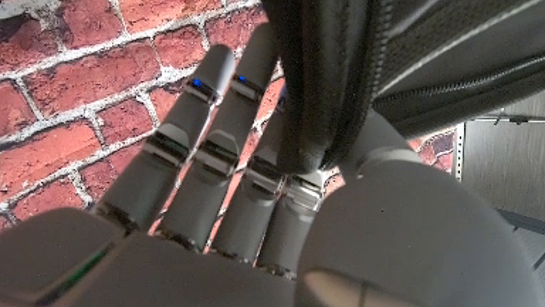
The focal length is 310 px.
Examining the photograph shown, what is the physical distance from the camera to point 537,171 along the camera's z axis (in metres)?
1.922

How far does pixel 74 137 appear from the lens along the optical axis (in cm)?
47.7

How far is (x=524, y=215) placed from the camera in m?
2.062

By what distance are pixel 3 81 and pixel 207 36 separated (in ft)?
1.009

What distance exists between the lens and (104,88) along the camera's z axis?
493mm

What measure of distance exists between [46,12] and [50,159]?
0.611 feet

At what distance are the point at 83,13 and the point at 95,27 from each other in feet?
0.070

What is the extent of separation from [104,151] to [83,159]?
1.29 inches

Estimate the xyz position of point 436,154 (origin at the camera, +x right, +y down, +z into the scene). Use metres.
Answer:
(0.529, 0.005, 1.031)

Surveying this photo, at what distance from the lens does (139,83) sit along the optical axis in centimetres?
52.7

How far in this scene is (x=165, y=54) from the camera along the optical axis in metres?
0.545

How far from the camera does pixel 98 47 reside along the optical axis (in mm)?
480

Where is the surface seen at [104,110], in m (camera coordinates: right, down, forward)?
(-0.264, -0.061, 0.498)

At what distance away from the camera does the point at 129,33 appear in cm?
50.5

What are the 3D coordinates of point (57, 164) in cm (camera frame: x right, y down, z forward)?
(-32.1, 1.6, 46.7)

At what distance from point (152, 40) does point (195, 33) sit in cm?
7.6

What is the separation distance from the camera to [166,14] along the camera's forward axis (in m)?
0.538
